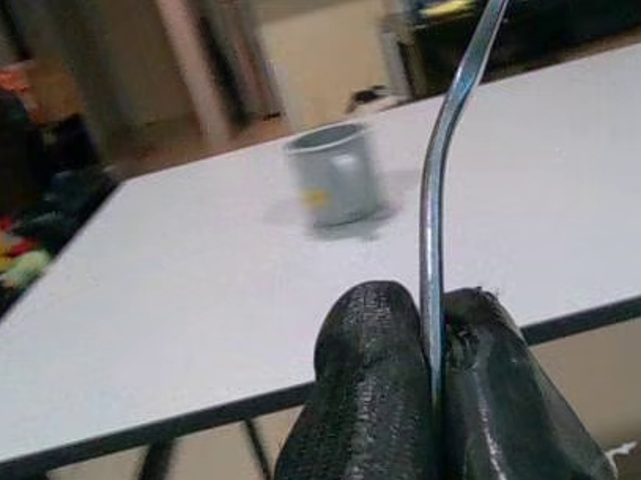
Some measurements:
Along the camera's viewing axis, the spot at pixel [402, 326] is 7.9 centimeters out.
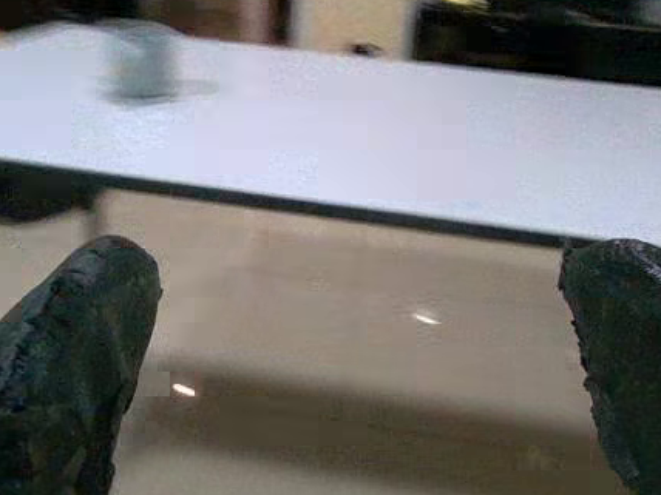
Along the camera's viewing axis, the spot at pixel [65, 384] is 7.0 centimeters out.
